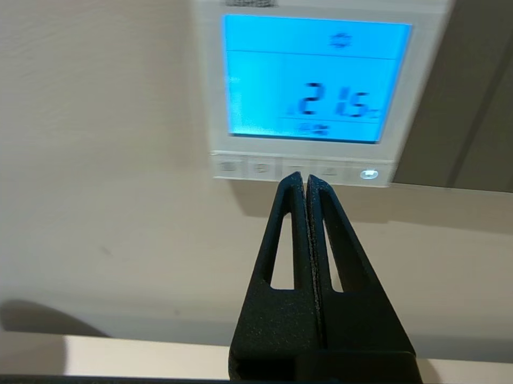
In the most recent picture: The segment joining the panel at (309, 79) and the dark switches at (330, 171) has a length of 47 mm.
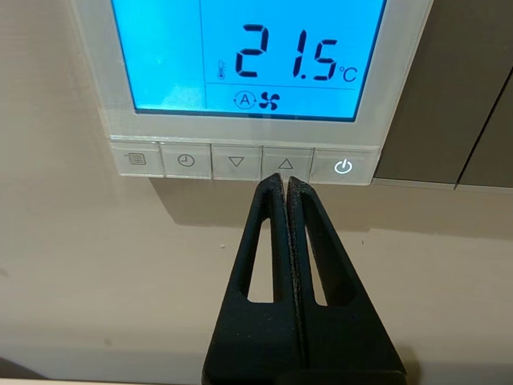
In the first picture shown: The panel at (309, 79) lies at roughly 135 mm from the camera.
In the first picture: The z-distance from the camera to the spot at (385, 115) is 142 mm.
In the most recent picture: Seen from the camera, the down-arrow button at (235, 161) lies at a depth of 124 mm.
